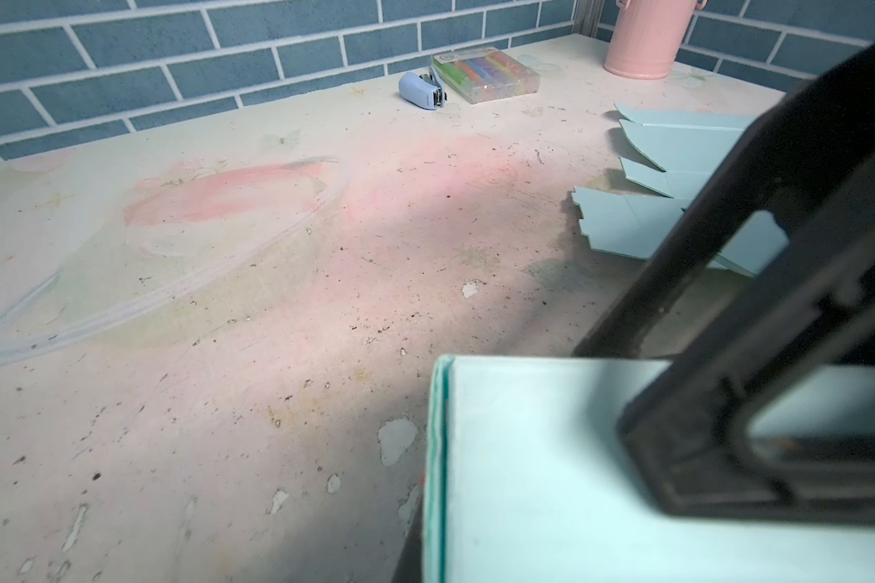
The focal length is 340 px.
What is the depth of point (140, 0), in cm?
36.3
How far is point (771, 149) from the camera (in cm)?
7.5
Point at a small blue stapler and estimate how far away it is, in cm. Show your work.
Pixel: (420, 88)
Opposite edges: (403, 97), (442, 83)
Span in the image = sqrt((442 - 403)^2 + (97 - 83)^2) = 41 px
Actual span ≈ 5.1 cm
Depth = focal length * actual span / span in the image = 340 * 5.1 / 41 = 42.3 cm
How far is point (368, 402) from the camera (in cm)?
17.7
